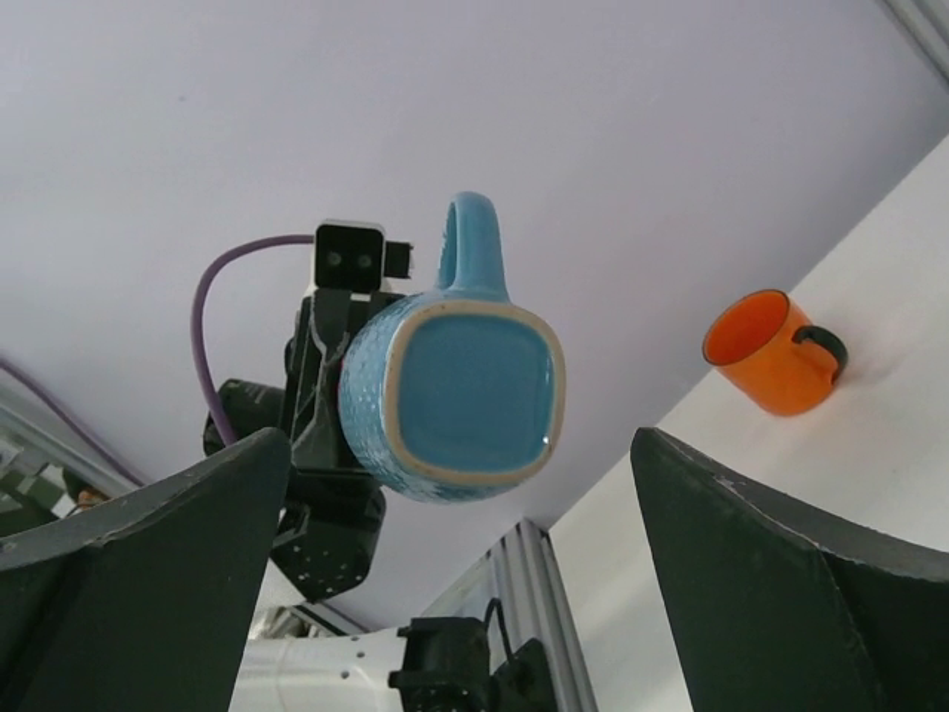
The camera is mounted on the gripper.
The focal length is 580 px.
Input: In image coordinates where x increases rightward, what sign, positive or negative, does the horizontal displacement from the orange cup seen at [765, 347] to the light blue cup seen at [452, 381] have?
(A) negative (B) positive
Output: A
Input: Towing the light blue cup seen at [452, 381] and the orange cup seen at [765, 347] away from the lens together, is the light blue cup seen at [452, 381] the trailing one?
(A) yes (B) no
Output: A
Input: If the image were mirrored left-to-right, which side would the orange cup seen at [765, 347] be on relative to the light blue cup seen at [452, 381], left or right?
(A) right (B) left
Output: B
